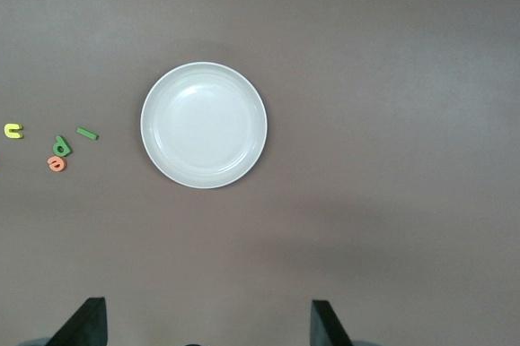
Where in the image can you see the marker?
Not visible

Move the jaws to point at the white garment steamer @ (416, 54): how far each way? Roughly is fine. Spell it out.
Not in the image

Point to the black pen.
Black pen not found

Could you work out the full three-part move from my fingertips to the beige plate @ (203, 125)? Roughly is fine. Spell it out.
Four centimetres to the left / ten centimetres up / forty-two centimetres forward

